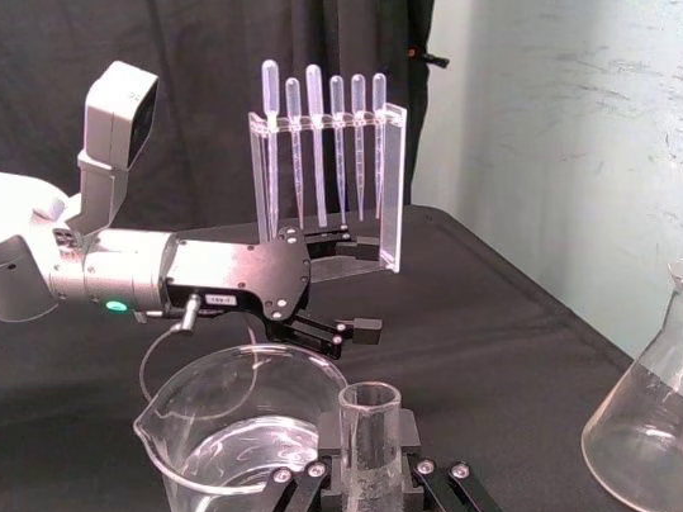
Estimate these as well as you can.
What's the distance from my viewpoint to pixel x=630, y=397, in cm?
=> about 30.9 cm
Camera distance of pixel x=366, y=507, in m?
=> about 0.142 m
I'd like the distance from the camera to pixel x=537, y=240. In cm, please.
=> about 102.3 cm
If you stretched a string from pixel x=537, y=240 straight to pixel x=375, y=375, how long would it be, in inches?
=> about 28.0 in
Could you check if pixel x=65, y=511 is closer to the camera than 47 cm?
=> yes
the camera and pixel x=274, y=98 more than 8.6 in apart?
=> yes
